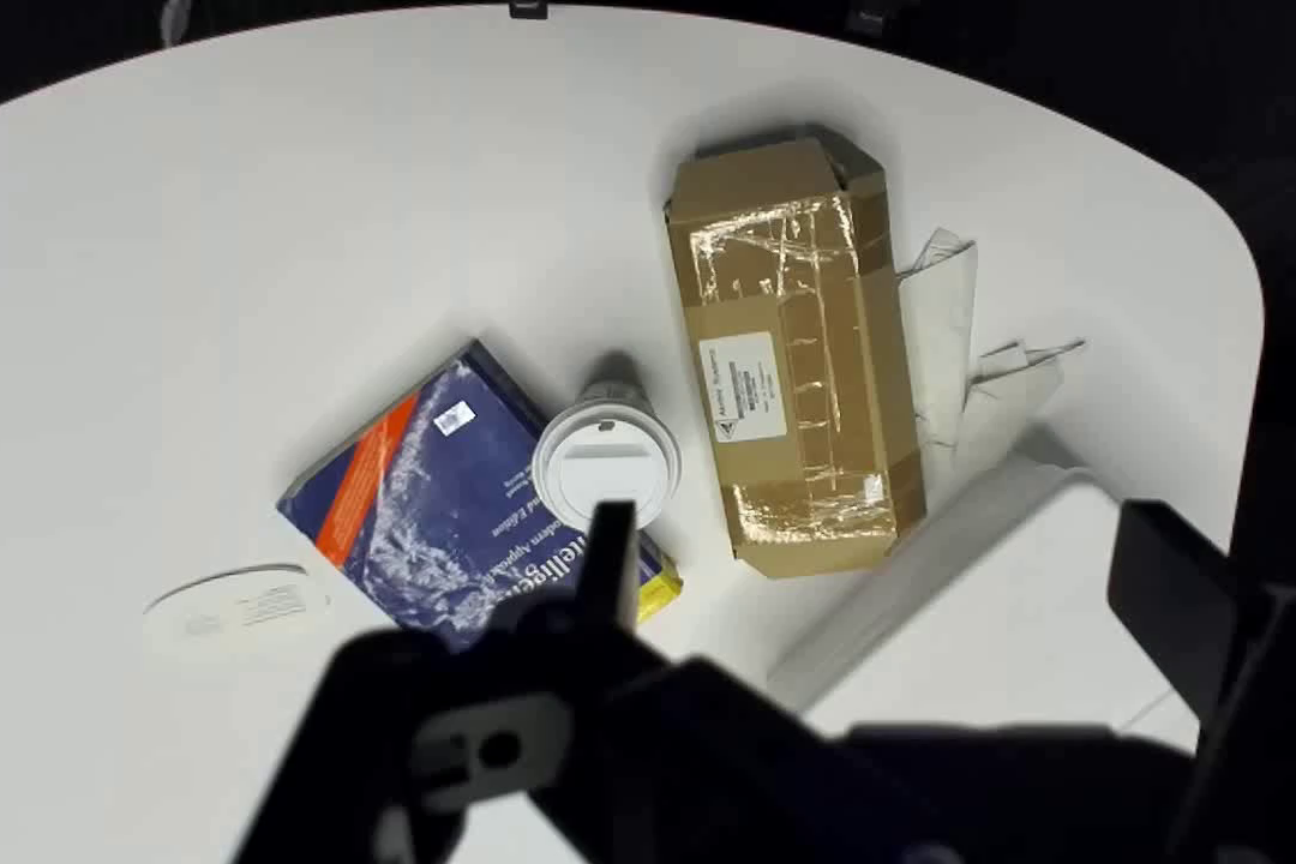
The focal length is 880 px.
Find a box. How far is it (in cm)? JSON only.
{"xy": [777, 208], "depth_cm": 55.9}
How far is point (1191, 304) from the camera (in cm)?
65.3
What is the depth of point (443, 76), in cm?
58.5
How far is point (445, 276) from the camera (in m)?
0.628
